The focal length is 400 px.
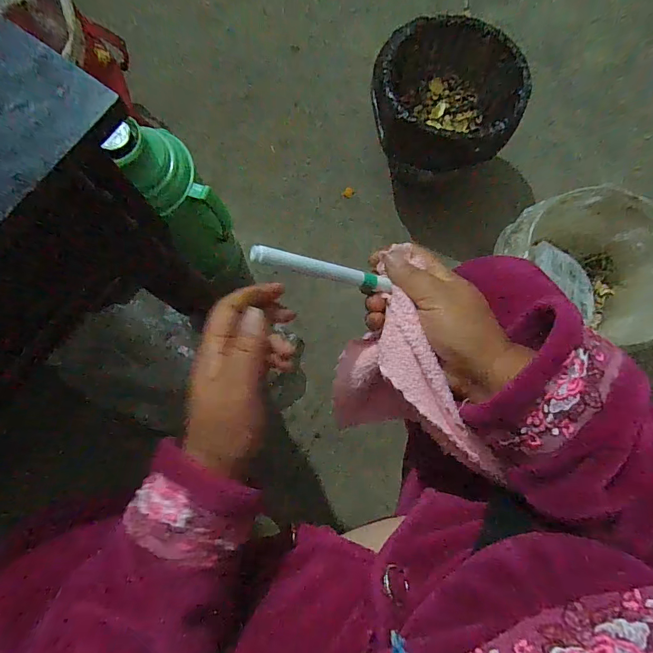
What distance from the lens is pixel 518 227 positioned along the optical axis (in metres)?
0.63

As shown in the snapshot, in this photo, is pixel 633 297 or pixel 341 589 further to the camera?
pixel 633 297

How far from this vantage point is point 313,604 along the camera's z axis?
0.876 feet

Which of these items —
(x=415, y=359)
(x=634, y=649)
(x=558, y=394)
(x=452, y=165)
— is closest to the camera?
(x=634, y=649)

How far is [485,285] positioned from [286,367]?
7.54 inches

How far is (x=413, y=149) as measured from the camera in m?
0.85

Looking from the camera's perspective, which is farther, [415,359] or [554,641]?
[415,359]

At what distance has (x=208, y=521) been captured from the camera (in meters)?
0.25

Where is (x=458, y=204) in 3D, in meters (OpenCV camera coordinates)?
(0.291, -0.267, 0.874)

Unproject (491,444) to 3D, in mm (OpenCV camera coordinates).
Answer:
(122, 87, 294)

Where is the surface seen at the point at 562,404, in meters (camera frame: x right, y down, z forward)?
(0.146, 0.049, 0.247)

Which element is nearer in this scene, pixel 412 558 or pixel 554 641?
pixel 554 641

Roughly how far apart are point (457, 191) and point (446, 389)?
27.44 inches

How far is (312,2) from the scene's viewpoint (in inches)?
35.04

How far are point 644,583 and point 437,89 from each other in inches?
34.15

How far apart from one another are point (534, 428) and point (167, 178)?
1.706 ft

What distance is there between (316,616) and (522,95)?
32.32 inches

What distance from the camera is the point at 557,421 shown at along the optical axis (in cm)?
24.9

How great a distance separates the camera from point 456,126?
32.27 inches

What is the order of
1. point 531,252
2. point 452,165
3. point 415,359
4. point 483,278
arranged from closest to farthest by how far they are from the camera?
point 415,359, point 483,278, point 531,252, point 452,165

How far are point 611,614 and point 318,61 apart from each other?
1.06m

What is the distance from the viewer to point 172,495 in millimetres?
252

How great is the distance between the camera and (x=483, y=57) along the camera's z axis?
2.529ft
